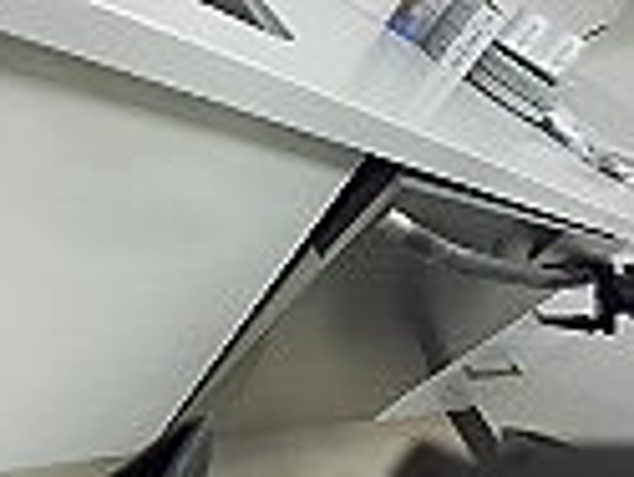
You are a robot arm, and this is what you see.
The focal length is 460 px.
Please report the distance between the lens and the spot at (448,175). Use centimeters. 52.8 cm.
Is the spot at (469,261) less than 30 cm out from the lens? No.
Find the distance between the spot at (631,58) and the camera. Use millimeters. 1321 mm.
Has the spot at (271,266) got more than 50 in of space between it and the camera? No.
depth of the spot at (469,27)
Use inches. 39.9 in.
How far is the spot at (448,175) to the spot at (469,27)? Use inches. 25.2 in.
